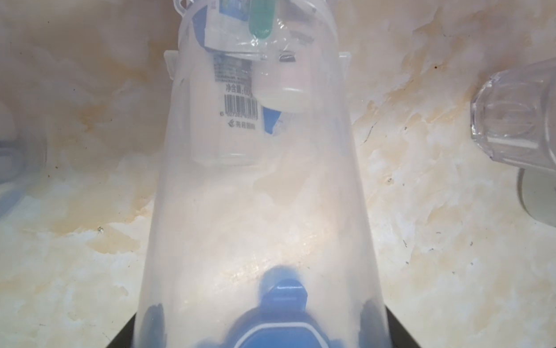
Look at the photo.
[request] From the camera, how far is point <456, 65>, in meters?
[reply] roughly 0.226 meters
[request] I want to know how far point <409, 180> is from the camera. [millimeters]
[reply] roughly 231 millimeters
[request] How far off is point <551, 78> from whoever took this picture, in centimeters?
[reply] roughly 18.4 centimeters
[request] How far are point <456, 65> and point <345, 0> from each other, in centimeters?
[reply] roughly 9.7 centimeters
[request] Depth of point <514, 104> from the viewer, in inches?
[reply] roughly 8.0 inches
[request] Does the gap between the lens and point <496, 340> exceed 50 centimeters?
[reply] no
